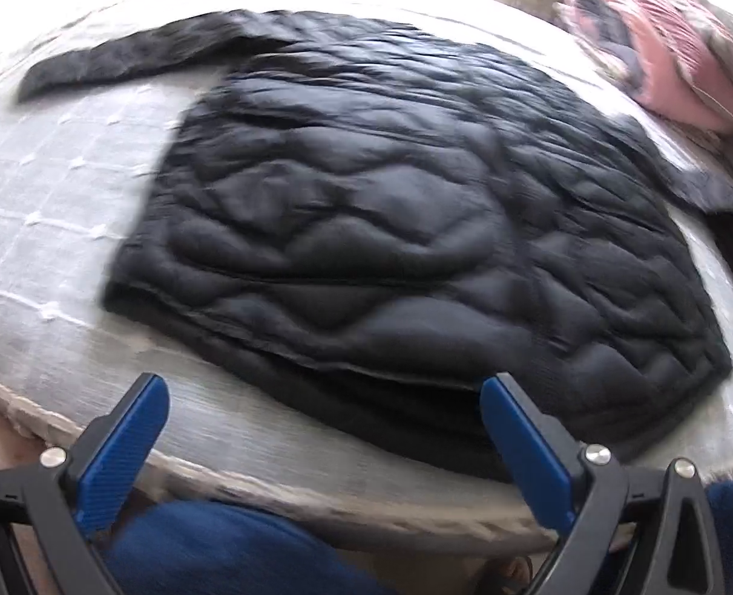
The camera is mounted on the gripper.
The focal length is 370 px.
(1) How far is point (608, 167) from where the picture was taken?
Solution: 36 centimeters
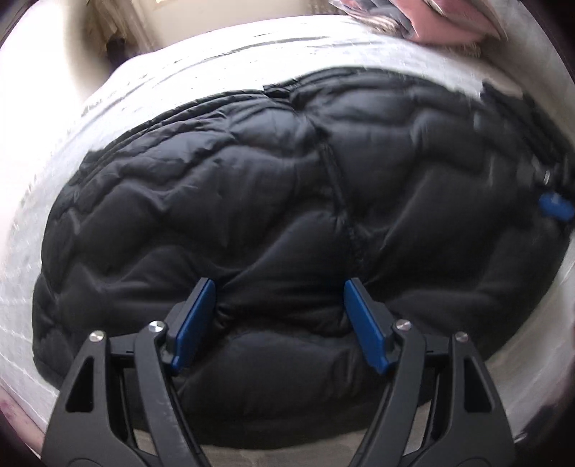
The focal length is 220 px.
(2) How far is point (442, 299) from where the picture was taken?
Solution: 10 centimeters
